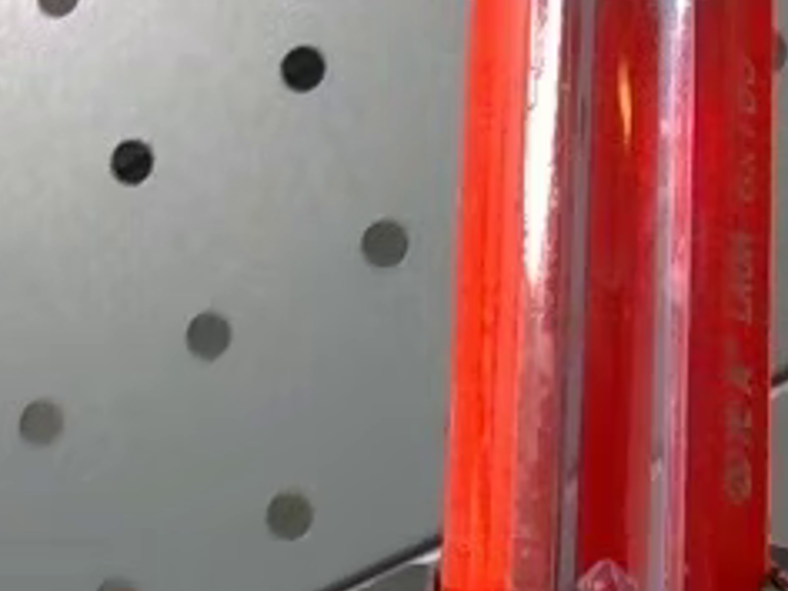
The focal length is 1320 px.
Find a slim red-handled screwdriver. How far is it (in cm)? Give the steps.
Pixel: (606, 422)
Edge pixels: (442, 573), (762, 578)
Size in the image = sqrt((762 - 442)^2 + (578 - 573)^2) = 320 px
Actual size: about 2.3 cm
Depth = focal length * actual size / size in the image = 1320 * 2.3 / 320 = 9.5 cm
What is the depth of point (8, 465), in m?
0.17
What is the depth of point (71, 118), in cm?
17.3
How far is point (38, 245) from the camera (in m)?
0.17
